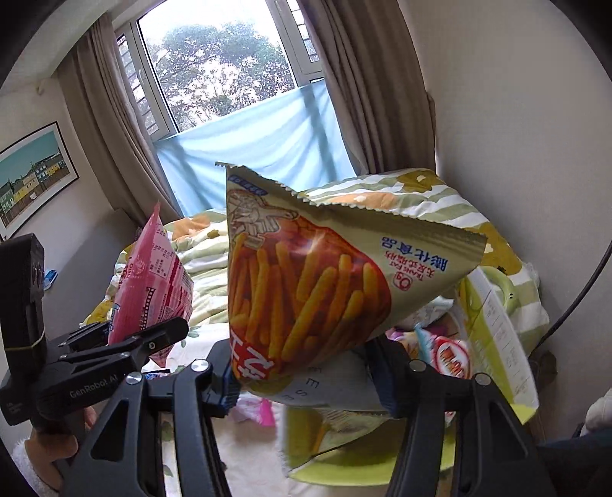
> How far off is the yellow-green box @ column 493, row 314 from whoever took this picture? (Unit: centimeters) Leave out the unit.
19.9
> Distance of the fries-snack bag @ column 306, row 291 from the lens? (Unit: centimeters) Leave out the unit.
7.0
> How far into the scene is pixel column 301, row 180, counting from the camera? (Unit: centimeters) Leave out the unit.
147.7
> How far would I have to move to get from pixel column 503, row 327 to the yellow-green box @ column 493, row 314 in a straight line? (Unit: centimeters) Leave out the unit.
2.3
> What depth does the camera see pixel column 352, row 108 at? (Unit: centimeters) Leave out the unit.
105.0
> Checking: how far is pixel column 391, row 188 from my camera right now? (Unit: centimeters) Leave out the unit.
101.4
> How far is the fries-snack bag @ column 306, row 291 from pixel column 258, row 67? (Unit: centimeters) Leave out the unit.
155.5
